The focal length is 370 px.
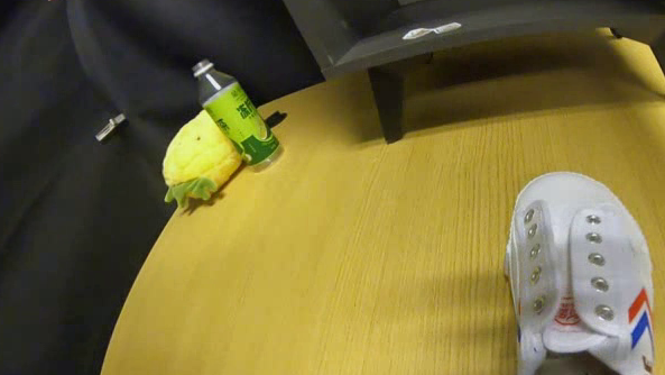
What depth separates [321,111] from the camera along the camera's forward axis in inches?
22.94

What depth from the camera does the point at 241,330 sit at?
300 mm

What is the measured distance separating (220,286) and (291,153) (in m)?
0.23

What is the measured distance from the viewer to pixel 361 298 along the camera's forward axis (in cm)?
25.4

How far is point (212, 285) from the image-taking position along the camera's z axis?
37.9cm

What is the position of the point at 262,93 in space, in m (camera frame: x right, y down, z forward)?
(-0.182, -0.254, 0.857)

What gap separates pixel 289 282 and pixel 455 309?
0.16m

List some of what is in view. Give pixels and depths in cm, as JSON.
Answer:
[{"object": "green bottle", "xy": [236, 115], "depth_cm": 48.1}, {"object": "yellow plush pineapple", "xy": [197, 157], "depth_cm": 55.8}, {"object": "light wooden tabletop", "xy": [336, 271], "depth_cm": 29.0}]

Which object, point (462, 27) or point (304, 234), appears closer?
point (462, 27)

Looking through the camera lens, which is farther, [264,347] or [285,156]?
[285,156]

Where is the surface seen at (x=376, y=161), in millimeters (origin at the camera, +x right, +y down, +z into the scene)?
(44, -31, 380)

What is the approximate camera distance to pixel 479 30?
248 millimetres

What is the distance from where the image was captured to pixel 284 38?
749mm

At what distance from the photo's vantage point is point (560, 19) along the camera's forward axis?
0.22 m

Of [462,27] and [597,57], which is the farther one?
[597,57]

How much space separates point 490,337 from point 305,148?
1.244 ft

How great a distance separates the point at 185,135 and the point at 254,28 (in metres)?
0.34

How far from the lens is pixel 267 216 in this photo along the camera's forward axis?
417mm
